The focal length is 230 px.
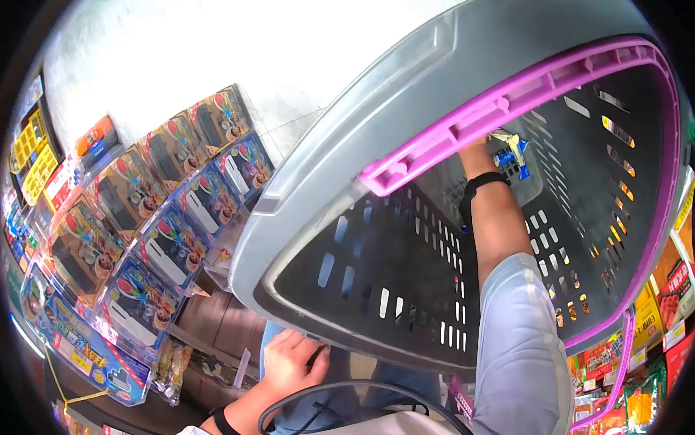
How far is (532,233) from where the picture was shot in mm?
461

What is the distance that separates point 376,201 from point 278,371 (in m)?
0.306

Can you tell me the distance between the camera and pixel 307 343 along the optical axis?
249 millimetres

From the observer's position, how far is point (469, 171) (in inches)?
12.82

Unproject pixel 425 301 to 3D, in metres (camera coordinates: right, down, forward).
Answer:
(0.134, 0.144, 0.367)

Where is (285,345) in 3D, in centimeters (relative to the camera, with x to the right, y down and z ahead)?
(-7.6, 15.4, 24.5)

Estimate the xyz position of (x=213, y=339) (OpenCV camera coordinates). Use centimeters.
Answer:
(-72.1, 63.6, 96.1)

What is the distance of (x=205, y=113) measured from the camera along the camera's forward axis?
1.444ft

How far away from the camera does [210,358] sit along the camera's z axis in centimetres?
39.4

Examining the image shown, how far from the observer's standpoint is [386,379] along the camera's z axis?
40.2 centimetres

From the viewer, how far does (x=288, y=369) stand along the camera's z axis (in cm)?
22.7

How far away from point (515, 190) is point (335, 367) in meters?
0.574

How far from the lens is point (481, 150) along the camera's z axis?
325 mm

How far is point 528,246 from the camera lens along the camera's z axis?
8.39 inches
